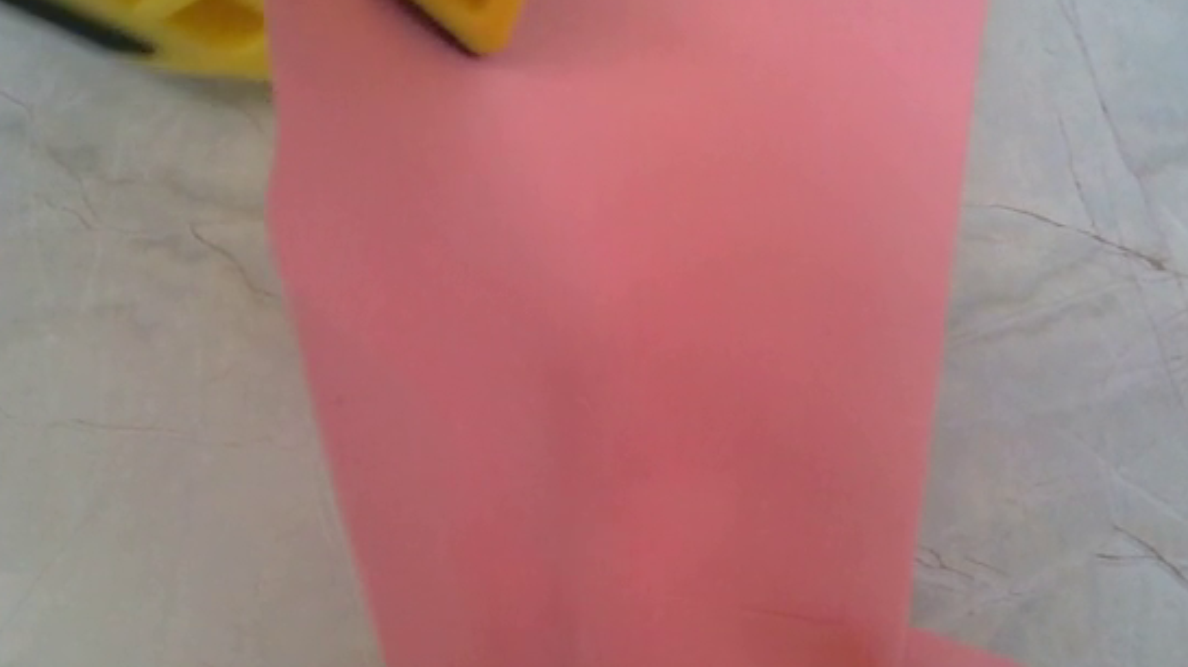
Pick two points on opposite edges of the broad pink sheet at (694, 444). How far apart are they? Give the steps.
True size ≈ 8.1 cm
Edges: (330, 455), (927, 437)
Apparent size = √((927 - 330)² + (455 - 437)²) = 597 px
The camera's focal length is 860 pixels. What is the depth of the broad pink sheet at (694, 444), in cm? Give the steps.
Depth = focal length × true size / apparent size = 860 × 8.1 / 597 = 11.7 cm
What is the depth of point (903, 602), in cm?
11.1
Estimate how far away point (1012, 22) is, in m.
0.14
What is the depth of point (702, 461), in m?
0.11
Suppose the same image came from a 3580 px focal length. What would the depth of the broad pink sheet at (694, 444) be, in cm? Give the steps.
Depth = focal length × true size / apparent size = 3580 × 8.1 / 597 = 48.6 cm
